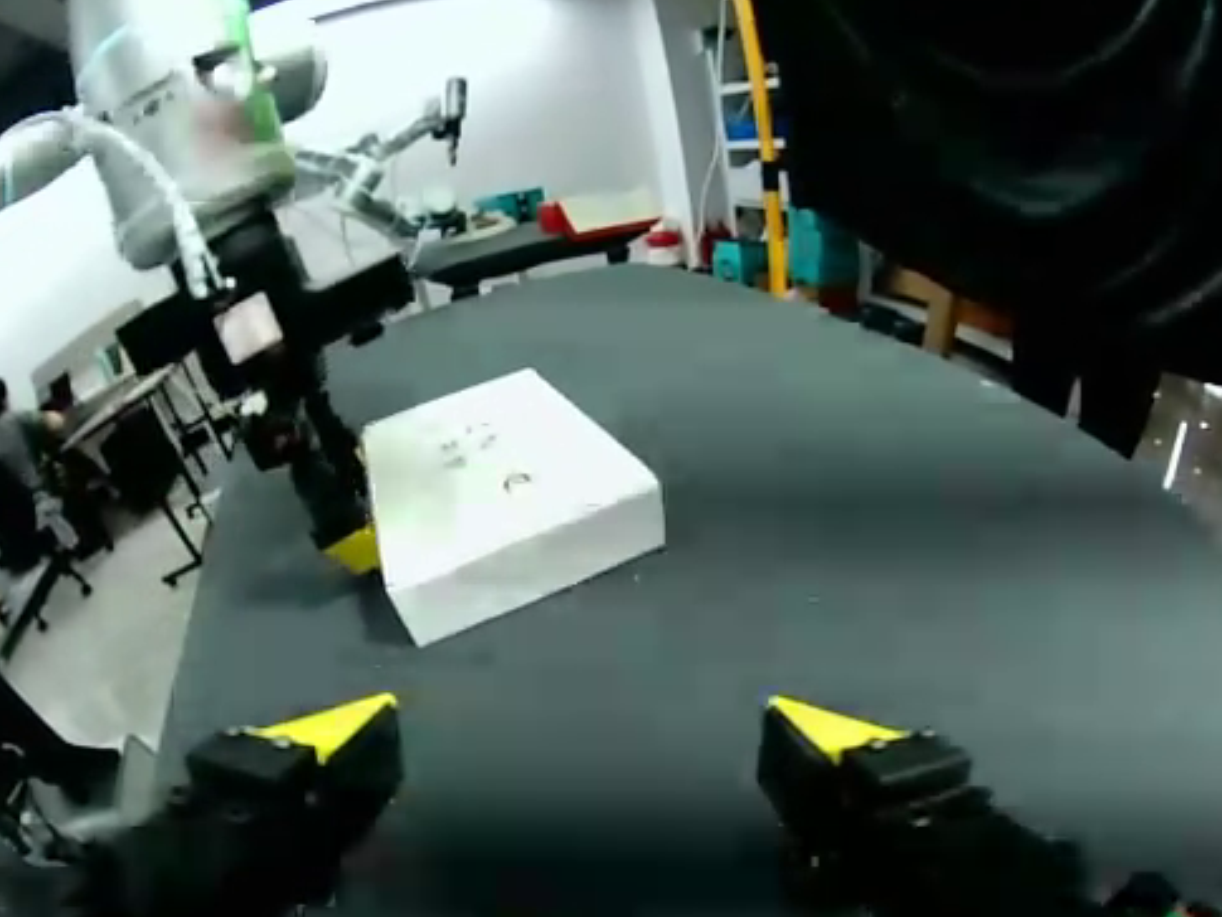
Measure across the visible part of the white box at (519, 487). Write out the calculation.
Real span ≈ 13.9 cm
Edge pixels: (379, 542), (621, 448)
Span in pixels = √((621 − 379)² + (542 − 448)²) = 260 px
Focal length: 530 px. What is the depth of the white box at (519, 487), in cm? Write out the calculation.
Depth = focal length × real span ÷ span in pixels = 530 × 13.9 ÷ 260 = 28.3 cm
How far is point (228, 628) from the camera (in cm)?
28.6
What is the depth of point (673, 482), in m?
0.333
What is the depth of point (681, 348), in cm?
52.4
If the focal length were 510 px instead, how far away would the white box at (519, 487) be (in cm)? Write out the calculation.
Depth = focal length × real span ÷ span in pixels = 510 × 13.9 ÷ 260 = 27.3 cm
